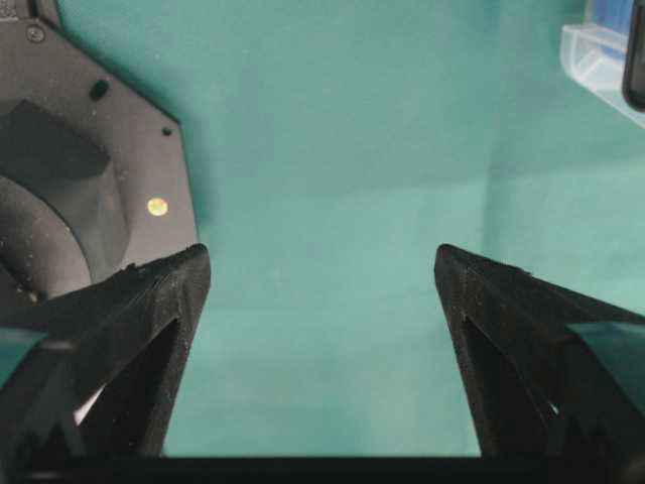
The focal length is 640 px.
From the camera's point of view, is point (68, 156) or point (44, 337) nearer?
point (44, 337)

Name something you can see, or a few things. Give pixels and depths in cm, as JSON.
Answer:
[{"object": "case", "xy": [600, 55], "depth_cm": 32.7}]

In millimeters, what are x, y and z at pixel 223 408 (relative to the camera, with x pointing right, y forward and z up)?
(-65, 467, -125)

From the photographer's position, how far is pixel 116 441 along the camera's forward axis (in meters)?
0.13

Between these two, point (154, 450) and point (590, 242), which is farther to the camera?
point (590, 242)

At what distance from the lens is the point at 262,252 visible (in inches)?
15.92

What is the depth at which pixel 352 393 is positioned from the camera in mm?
469

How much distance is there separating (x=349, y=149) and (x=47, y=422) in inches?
11.80

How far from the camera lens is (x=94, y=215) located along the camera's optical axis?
0.35 metres

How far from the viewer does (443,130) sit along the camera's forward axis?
1.225ft

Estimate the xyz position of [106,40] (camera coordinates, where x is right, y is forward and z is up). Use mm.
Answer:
(-107, 334, 103)

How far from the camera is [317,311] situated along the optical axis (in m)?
0.43

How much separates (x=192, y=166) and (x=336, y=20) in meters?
0.12

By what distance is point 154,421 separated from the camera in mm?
131

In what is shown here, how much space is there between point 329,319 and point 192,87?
178 millimetres

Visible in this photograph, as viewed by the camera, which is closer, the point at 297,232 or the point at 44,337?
the point at 44,337

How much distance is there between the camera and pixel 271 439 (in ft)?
1.59
